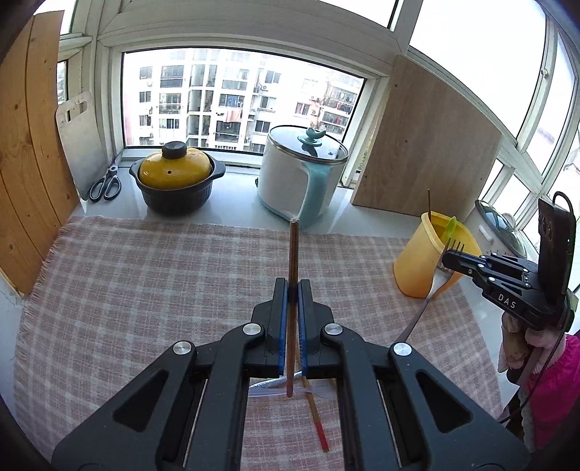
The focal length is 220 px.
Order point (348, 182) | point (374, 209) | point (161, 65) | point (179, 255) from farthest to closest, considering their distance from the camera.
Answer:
point (348, 182), point (374, 209), point (161, 65), point (179, 255)

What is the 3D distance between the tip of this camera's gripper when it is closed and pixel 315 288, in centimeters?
23.8

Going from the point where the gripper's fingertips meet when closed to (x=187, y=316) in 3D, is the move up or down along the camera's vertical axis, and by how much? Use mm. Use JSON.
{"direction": "down", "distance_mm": 87}

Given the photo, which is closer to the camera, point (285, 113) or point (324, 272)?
point (324, 272)

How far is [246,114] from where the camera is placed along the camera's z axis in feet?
1.681

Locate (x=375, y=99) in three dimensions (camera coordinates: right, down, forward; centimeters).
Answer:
(20.8, -31.9, 45.6)

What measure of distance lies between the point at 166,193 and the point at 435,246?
1.475 ft

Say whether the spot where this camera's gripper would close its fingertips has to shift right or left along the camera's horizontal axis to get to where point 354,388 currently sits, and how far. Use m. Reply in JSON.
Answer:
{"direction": "right", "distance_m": 0.018}

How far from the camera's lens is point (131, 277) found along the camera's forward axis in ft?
0.911

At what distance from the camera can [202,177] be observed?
37.5cm

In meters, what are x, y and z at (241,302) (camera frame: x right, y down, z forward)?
(-0.072, 0.107, 0.308)

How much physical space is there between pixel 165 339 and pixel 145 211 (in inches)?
10.45

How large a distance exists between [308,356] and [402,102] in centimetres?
55.0

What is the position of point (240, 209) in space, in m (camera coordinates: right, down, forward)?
(-0.103, -0.040, 0.454)

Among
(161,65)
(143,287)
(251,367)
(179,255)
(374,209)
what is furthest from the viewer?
(374,209)

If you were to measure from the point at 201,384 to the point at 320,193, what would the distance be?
0.335m

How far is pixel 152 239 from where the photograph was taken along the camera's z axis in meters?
0.339

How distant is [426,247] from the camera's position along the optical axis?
0.328 metres

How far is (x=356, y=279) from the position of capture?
1.280 ft

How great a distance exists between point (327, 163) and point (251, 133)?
0.282 meters

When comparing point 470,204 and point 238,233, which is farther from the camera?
point 470,204

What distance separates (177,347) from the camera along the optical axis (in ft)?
0.211

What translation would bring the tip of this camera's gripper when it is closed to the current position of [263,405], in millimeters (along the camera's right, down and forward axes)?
(-33, 181, 78)

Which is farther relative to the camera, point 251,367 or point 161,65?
point 161,65

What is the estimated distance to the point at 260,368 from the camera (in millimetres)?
66

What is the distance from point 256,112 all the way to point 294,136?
0.567ft

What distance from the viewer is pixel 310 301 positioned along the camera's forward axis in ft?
0.320
